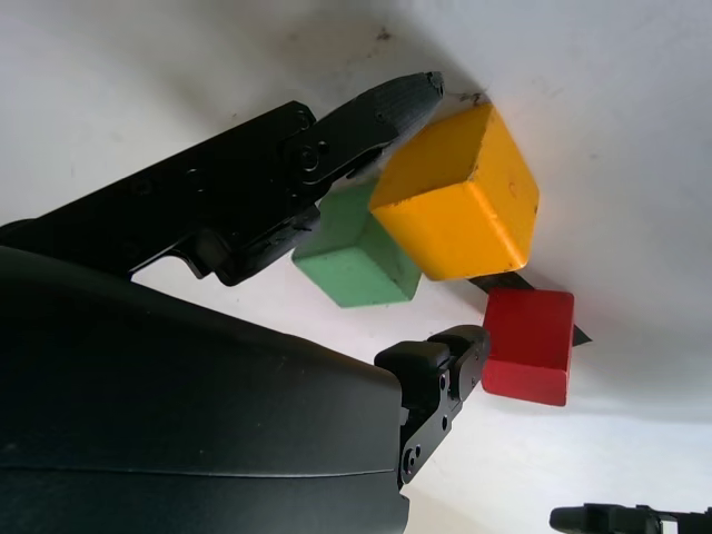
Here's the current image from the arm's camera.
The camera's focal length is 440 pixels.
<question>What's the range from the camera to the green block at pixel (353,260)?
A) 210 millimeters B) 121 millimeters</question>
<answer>A</answer>
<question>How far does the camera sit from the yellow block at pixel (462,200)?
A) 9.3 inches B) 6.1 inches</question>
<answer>B</answer>
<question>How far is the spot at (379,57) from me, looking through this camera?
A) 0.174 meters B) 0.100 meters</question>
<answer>A</answer>
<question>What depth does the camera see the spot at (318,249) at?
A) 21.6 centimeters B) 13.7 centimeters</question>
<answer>A</answer>
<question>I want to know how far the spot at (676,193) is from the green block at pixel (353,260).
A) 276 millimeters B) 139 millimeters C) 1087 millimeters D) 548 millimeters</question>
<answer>B</answer>
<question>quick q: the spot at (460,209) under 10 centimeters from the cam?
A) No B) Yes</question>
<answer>A</answer>
